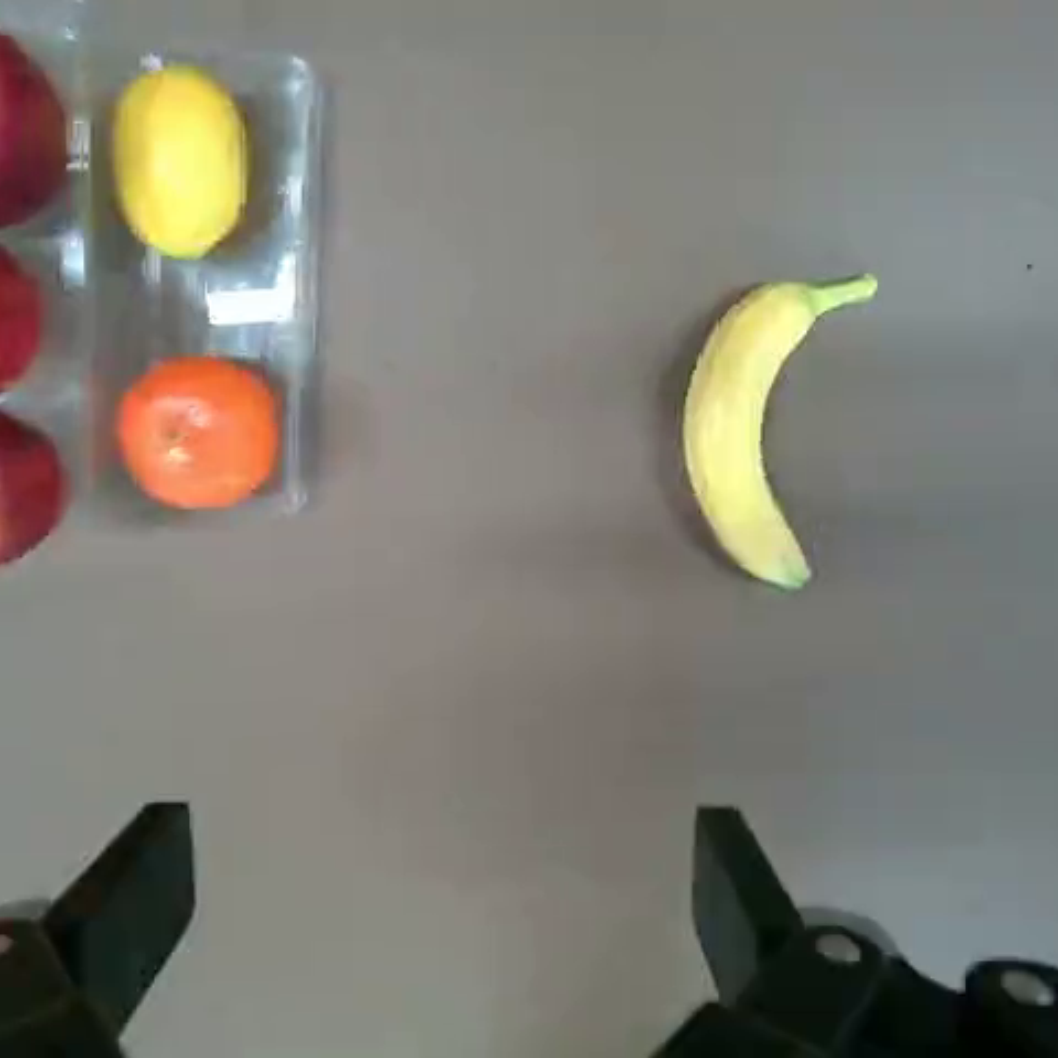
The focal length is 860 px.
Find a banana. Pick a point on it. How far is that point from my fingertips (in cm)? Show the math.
Where the fingertips would meet: pixel (447, 818), depth ≈ 15.6 cm
Banana: pixel (743, 430), depth ≈ 44.8 cm
Ahead = object depth - fingertip depth = 44.8 - 15.6 = 29.2 cm
Right of the fingertips ≈ 14.0 cm
Down from the fingertips ≈ -10.9 cm
Distance = sqrt(ahead^2 + right^2 + down^2) = sqrt(29.2^2 + 14.0^2 + (-10.9)^2) = 34.2 cm
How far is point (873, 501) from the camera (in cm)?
48.6
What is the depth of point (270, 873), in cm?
54.6
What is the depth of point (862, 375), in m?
0.468
